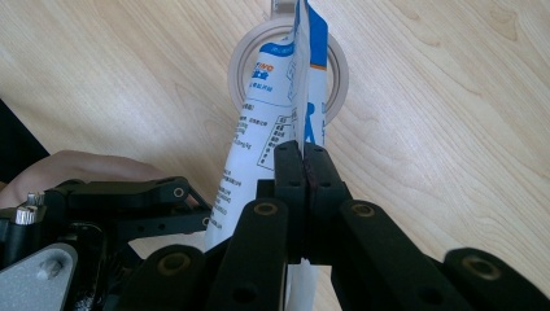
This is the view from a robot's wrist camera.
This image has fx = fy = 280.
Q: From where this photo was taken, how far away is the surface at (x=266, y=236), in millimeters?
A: 63 millimeters
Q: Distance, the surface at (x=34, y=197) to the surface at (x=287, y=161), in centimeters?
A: 11.3 centimeters
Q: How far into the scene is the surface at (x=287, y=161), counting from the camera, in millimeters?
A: 98 millimeters
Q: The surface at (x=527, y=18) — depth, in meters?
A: 0.277 meters
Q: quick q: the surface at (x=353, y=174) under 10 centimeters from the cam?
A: No
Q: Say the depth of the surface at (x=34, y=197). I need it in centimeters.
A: 12.2 centimeters
